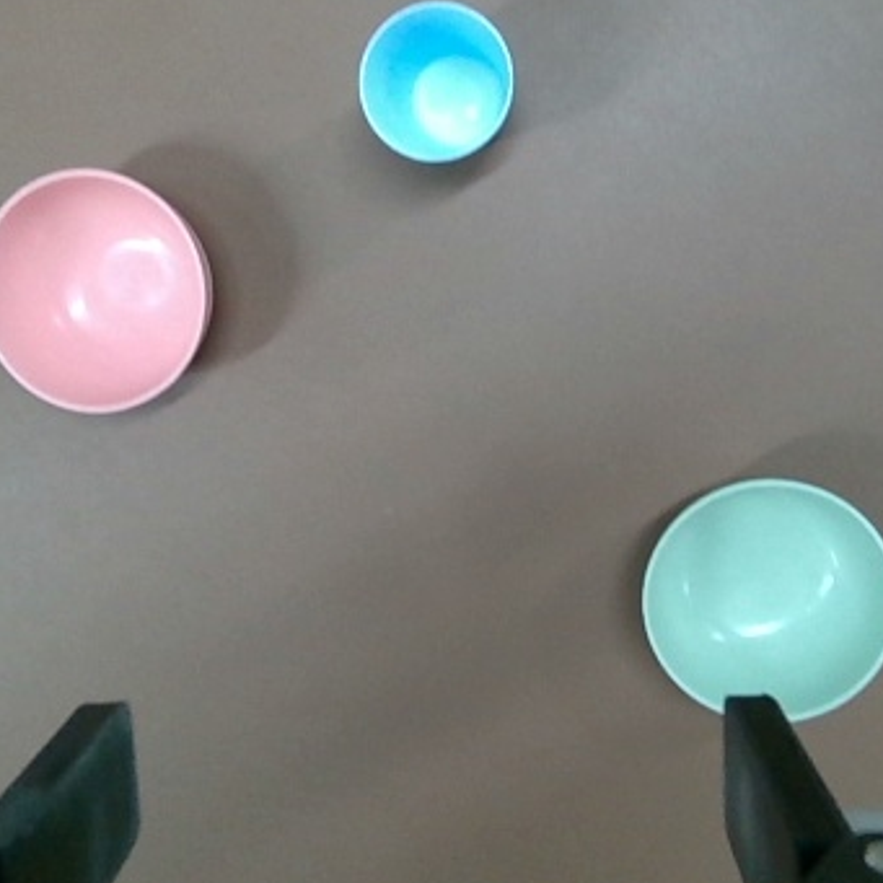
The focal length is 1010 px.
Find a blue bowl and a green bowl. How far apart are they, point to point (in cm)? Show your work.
Blue bowl: at (436, 71), depth ≈ 56.5 cm
Green bowl: at (770, 589), depth ≈ 57.8 cm
Offset in the image plane ≈ 35.2 cm
Depth offset = 57.8 − 56.5 = 1.3 cm
Distance = √(offset in the image plane² + depth offset²) = √(35.2² + 1.3²) = 35.2 cm
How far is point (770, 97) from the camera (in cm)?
55.2
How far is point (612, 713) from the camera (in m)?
0.605
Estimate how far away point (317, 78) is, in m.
0.579
